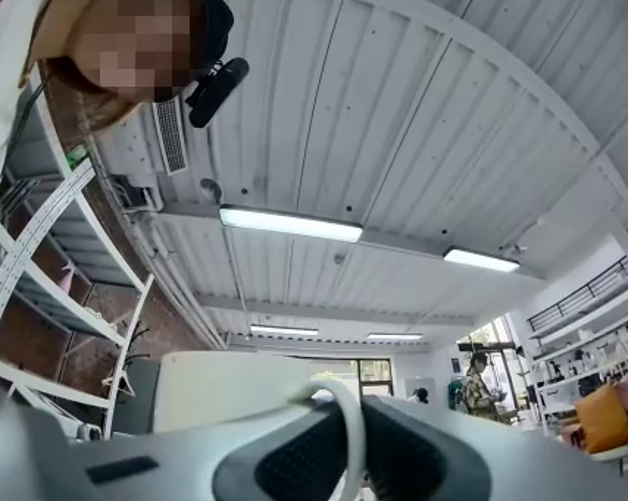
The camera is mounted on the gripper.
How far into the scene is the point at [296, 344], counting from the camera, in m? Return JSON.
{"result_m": 5.03}

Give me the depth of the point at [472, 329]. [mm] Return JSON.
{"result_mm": 4030}

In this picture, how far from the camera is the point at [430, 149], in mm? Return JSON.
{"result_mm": 1655}

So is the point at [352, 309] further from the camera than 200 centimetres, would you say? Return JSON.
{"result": true}

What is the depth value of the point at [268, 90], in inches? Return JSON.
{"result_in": 58}

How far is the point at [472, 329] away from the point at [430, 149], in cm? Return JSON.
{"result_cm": 443}

